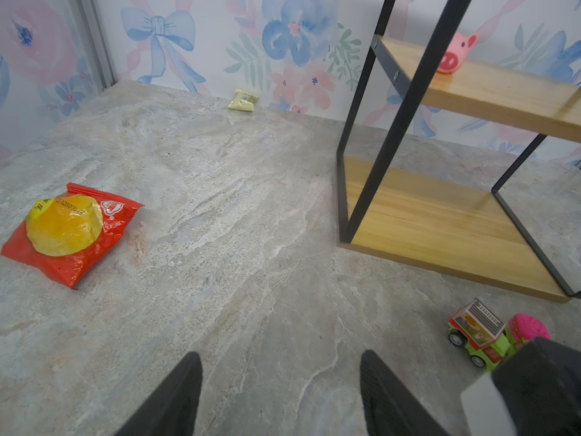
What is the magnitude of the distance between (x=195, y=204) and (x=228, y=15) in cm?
39.0

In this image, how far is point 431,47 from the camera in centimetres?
16.4

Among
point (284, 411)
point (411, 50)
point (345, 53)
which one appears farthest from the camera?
point (345, 53)

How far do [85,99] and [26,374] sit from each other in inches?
20.74

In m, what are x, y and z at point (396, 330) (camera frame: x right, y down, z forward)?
(0.104, 0.104, 0.244)

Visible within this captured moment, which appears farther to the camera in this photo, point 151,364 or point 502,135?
point 502,135

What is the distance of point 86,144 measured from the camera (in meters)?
0.346

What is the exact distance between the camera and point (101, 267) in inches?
8.94

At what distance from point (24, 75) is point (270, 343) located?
53.0 cm

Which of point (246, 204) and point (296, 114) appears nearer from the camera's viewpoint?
point (246, 204)

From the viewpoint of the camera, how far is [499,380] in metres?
0.095

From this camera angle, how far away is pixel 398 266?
0.995 ft

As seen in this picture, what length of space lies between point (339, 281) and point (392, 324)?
0.064 metres

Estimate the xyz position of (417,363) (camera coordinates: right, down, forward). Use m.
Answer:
(0.116, 0.124, 0.226)

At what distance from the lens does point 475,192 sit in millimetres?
440

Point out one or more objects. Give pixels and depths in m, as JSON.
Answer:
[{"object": "pink-green car", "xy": [478, 335], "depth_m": 0.227}]

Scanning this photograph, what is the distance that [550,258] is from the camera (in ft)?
1.215

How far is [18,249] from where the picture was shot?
8.21 inches
